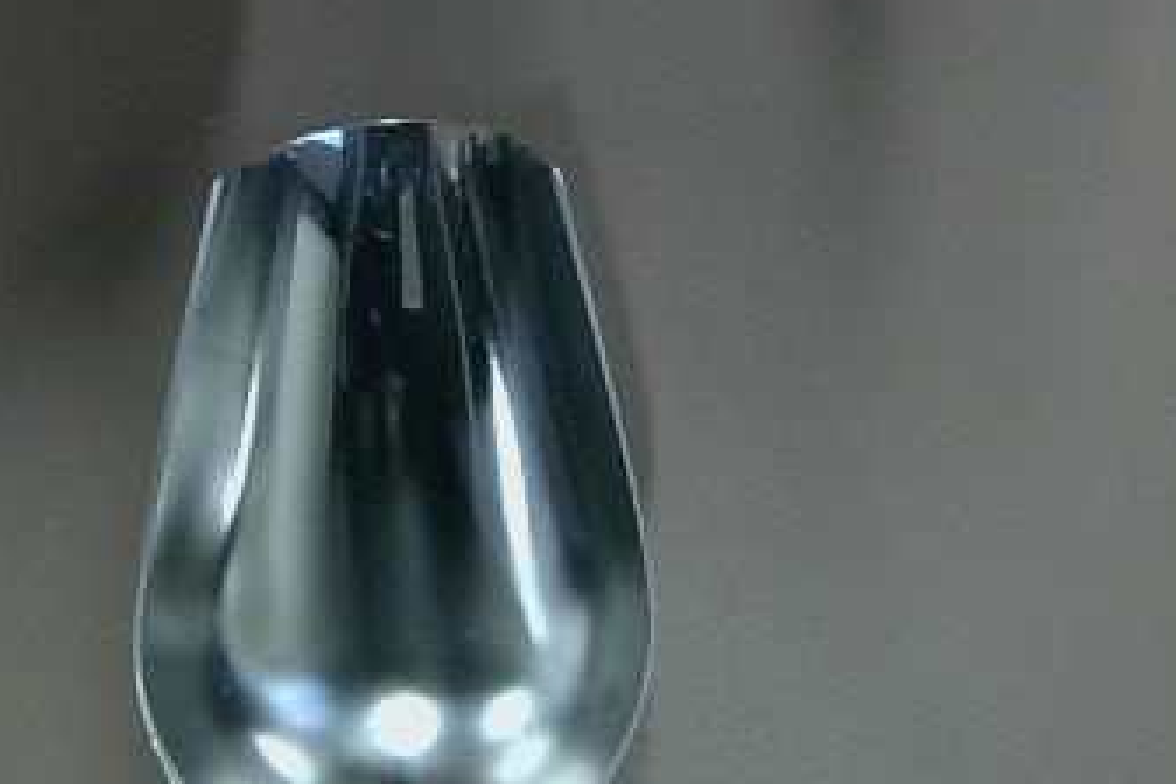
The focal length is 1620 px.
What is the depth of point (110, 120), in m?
0.342
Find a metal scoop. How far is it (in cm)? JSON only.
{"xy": [390, 582], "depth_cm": 31.1}
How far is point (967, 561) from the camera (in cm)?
33.7
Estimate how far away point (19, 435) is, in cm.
34.4
